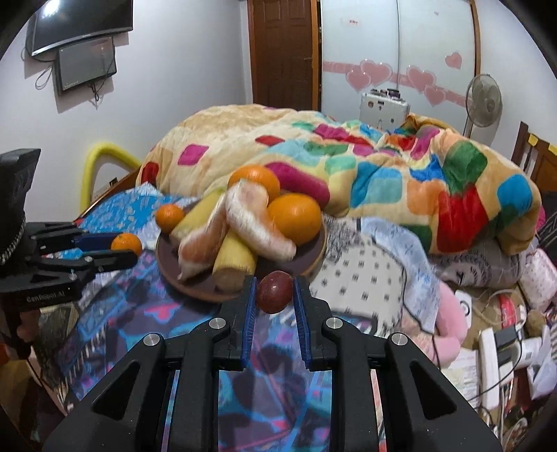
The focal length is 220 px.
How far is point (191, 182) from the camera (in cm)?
51.8
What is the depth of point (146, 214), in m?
0.314
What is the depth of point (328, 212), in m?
0.423
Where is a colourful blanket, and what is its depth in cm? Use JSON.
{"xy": [436, 182], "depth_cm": 38.7}
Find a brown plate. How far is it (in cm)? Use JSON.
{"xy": [202, 288], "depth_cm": 18.4}
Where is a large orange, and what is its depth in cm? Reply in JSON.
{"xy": [295, 212], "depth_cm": 20.8}
